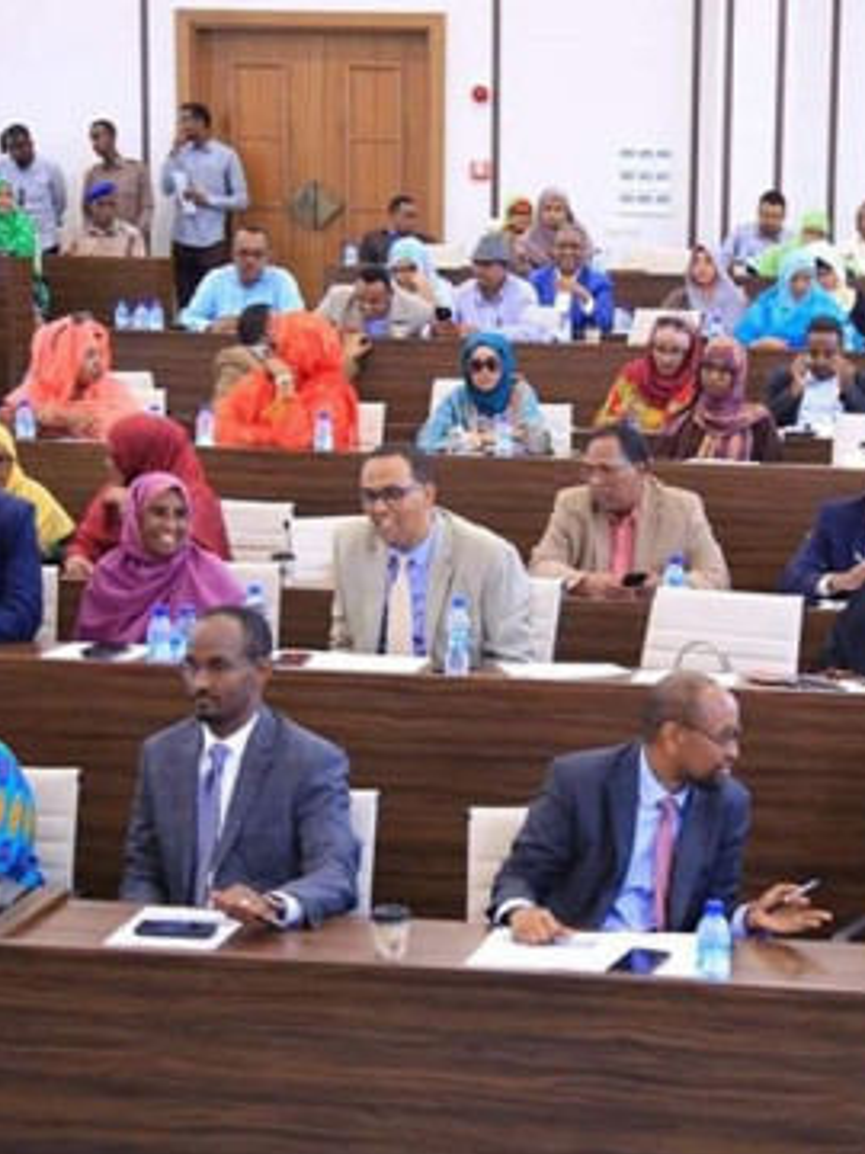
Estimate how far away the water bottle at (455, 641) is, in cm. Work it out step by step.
Endpoints: (460, 596), (456, 676)
Actual size: about 19.6 cm
Apparent size = sqrt((460 - 456)^2 + (676 - 596)^2) = 80 px
Focal length: about 2060 px
Depth = focal length * actual size / apparent size = 2060 * 19.6 / 80 = 504.7 cm
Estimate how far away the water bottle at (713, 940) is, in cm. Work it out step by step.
Endpoints: (713, 899), (713, 981)
Actual size: about 12.9 cm
Apparent size = 981 - 899 = 82 px
Depth = focal length * actual size / apparent size = 2060 * 12.9 / 82 = 324.1 cm
